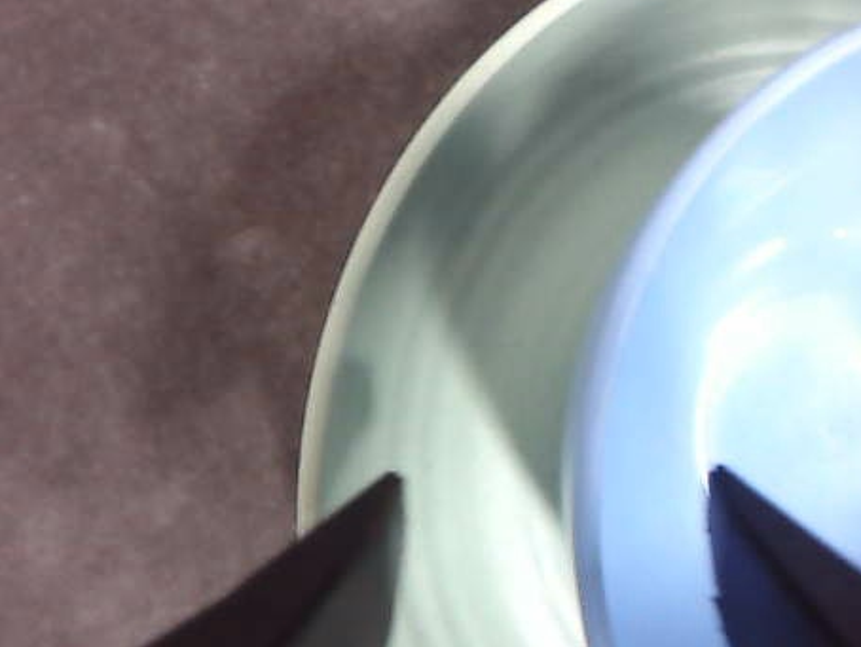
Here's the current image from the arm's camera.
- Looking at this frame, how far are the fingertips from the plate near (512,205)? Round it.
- Approximately 2 inches
